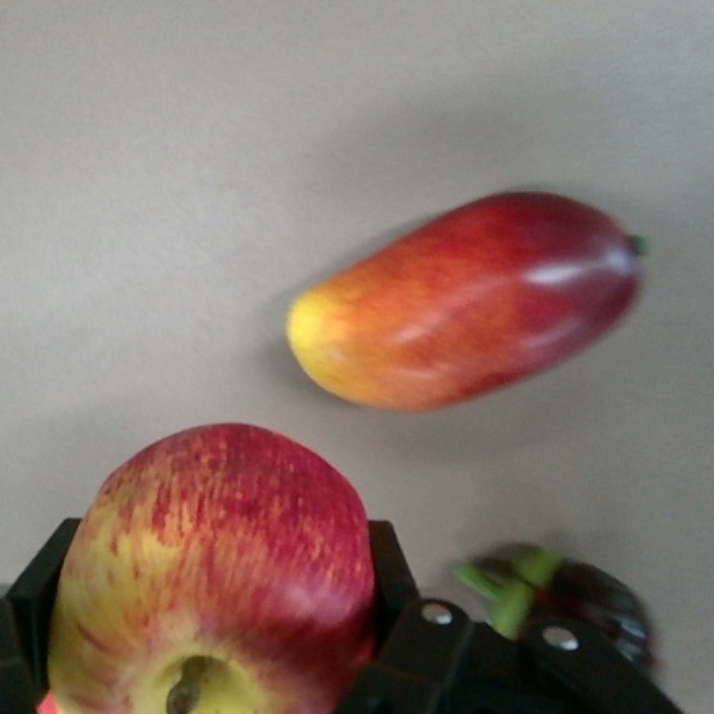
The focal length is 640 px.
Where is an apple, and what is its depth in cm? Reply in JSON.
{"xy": [218, 584], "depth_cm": 11.3}
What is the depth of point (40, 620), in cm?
12.2
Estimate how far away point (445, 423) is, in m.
0.27
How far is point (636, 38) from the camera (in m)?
0.23
